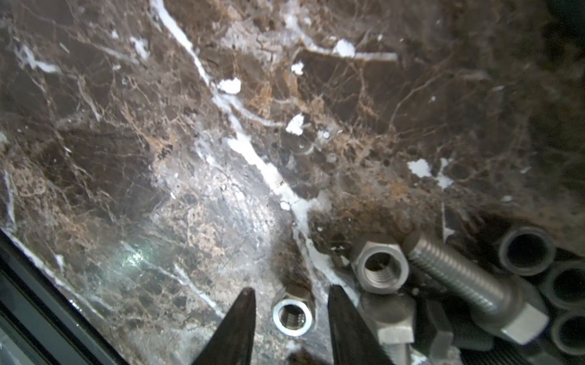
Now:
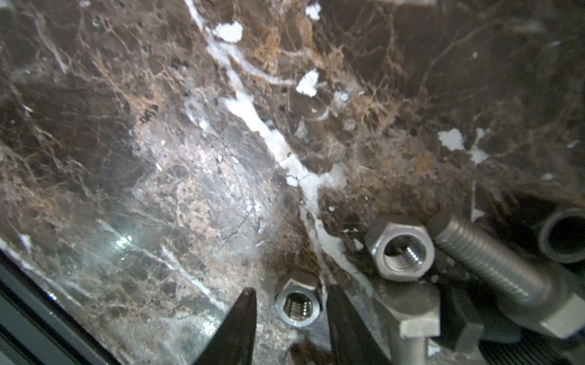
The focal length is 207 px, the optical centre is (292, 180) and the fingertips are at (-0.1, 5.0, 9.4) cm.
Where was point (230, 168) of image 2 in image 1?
[232, 195]
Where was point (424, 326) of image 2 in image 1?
[399, 334]
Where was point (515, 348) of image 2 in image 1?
[489, 355]
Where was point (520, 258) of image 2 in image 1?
[484, 271]
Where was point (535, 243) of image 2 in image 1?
[496, 258]
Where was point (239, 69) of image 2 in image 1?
[239, 115]
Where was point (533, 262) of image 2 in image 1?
[499, 275]
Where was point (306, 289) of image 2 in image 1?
[300, 302]
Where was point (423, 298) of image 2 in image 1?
[400, 308]
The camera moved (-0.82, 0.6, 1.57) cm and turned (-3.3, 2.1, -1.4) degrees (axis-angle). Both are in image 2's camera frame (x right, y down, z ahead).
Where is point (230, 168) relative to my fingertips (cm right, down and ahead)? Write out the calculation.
In image 1: (232, 195)
Lens distortion: small, but non-square pixels can throw off triangulation
Estimated depth ≈ 9.8 cm
Right of the camera = (x − centre x) × depth ÷ focal length = (230 − 292) × 9.8 ÷ 207 = -2.9 cm
Down from the camera = (y − centre y) × depth ÷ focal length = (168 − 180) × 9.8 ÷ 207 = -0.6 cm
Offset = (right, down, depth) − fingertips = (-2.9, -0.6, 9.8) − (-0.1, 5.0, 9.4) = (-2.8, -5.6, 0.4) cm
Between the fingers? no
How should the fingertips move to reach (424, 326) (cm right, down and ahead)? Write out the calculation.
In image 1: (399, 334)
Lens distortion: small
Without the rotation = (399, 334) rotated by (3.3, -2.1, 1.4) degrees = (382, 316)
Disparity in x = 382 − 424 = -42 px
Pixels from centre = 382 − 292 = 90 px
Depth = (focal length × move right − pixels from centre × move ahead) ÷ disparity = (207 × (-0.82) − 90 × 1.57) ÷ (-42) = (-169.74 − 141.3) ÷ (-42) = -311.04 ÷ (-42) = 7.4 cm
Right of the camera ≈ 4.7 cm
Down from the camera ≈ 4.9 cm
Offset = (right, down, depth) − fingertips = (4.7, 4.9, 7.4) − (-0.1, 5.0, 9.4) = (4.8, -0.1, -2.0) cm
Between the fingers? maybe
